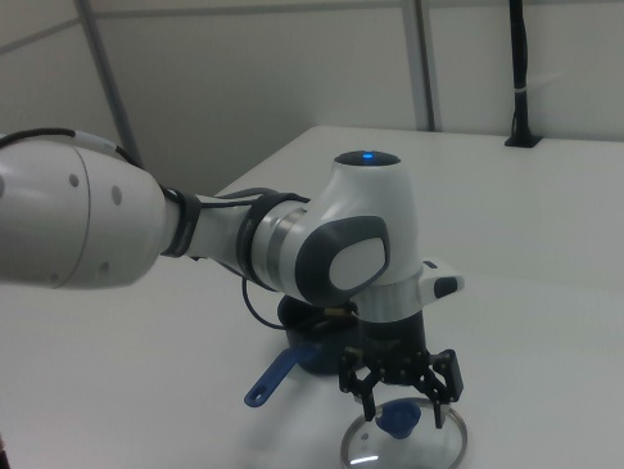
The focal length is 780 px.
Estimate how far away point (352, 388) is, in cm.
96.2
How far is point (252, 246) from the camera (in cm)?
77.9
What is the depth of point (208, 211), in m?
0.774
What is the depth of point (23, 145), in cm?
54.6
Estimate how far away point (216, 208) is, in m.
0.782
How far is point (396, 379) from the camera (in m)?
0.929
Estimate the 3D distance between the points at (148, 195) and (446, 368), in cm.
41.4
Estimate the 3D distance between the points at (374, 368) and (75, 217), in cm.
44.7
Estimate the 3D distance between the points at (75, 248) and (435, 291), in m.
0.415
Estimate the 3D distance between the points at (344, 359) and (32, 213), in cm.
45.8
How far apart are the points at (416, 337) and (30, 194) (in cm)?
45.8
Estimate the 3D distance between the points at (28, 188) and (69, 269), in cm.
6.6
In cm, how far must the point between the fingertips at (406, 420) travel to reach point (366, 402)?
5.5
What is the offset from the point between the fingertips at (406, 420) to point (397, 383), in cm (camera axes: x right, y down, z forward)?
-1.1, -5.1, -4.1
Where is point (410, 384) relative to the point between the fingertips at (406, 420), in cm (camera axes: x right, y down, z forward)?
0.5, -5.0, -4.6
